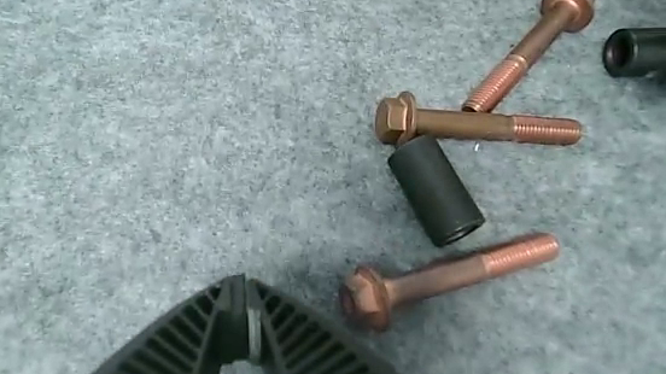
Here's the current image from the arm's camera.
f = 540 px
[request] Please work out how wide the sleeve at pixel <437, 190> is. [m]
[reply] 0.018 m
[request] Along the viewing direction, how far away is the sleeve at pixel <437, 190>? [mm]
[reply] 176 mm
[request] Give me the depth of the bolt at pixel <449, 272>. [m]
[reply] 0.170 m
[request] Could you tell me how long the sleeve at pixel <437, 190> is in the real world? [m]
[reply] 0.035 m
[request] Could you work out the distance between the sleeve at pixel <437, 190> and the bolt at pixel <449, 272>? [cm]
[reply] 2.6 cm
